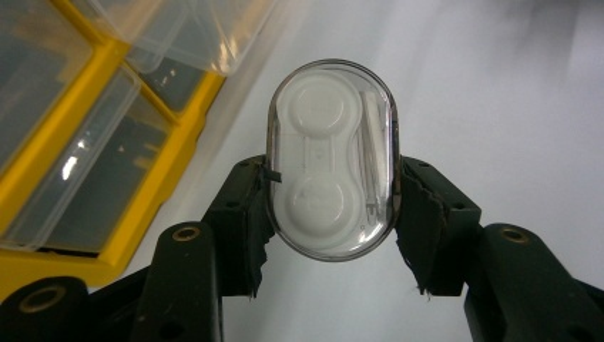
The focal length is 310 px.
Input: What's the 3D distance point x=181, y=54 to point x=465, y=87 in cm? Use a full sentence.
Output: As the crow flies, point x=181, y=54 to point x=465, y=87 is 24.8 centimeters.
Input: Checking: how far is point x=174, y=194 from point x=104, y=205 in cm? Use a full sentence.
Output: Between point x=174, y=194 and point x=104, y=205, the distance is 6.1 centimeters.
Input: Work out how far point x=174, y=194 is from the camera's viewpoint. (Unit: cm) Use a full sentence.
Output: The depth of point x=174, y=194 is 26.8 centimeters.
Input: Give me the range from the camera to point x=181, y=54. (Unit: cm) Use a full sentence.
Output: Looking through the camera, point x=181, y=54 is about 23.6 centimeters away.
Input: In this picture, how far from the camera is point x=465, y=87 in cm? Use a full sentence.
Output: In camera coordinates, point x=465, y=87 has a depth of 28.4 centimeters.
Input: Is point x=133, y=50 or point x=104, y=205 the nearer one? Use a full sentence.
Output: Between point x=133, y=50 and point x=104, y=205, the one closer to the camera is point x=133, y=50.
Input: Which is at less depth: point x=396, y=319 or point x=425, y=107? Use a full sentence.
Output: Of the two, point x=396, y=319 and point x=425, y=107, the one nearest the camera is point x=396, y=319.
